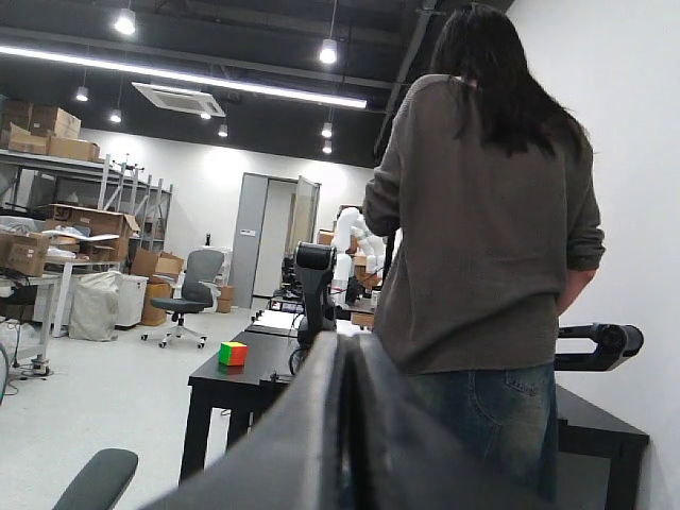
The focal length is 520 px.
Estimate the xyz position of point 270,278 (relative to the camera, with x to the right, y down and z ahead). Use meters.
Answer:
(-0.917, 0.610, 6.819)

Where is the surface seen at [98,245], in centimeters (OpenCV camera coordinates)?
(-237.3, 13.6, 516.9)

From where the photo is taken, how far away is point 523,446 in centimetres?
96.6

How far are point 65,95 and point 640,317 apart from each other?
7.108 m

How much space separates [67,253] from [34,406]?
203.2 cm

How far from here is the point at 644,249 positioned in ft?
4.780

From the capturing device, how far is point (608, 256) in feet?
5.365

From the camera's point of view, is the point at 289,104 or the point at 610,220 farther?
the point at 289,104

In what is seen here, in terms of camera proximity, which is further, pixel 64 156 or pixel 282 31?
pixel 64 156

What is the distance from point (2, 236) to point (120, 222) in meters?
2.150

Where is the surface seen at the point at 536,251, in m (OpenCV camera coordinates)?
(0.366, 0.036, 0.987)

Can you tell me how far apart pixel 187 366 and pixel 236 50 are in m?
3.200

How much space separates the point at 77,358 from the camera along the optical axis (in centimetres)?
402.6

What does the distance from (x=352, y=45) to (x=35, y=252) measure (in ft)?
10.982

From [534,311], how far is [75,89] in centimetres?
714.8

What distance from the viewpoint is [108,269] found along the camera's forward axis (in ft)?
17.185

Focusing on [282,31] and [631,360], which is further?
[282,31]

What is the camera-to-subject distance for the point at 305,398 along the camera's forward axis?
8.7cm

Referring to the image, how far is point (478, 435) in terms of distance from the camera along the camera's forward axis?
0.973 metres

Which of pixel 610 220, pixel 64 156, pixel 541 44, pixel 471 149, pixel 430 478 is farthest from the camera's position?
pixel 64 156

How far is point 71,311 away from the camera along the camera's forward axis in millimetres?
4724

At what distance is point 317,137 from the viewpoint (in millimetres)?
7085

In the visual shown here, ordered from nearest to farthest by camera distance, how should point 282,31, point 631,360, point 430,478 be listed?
point 430,478 → point 631,360 → point 282,31
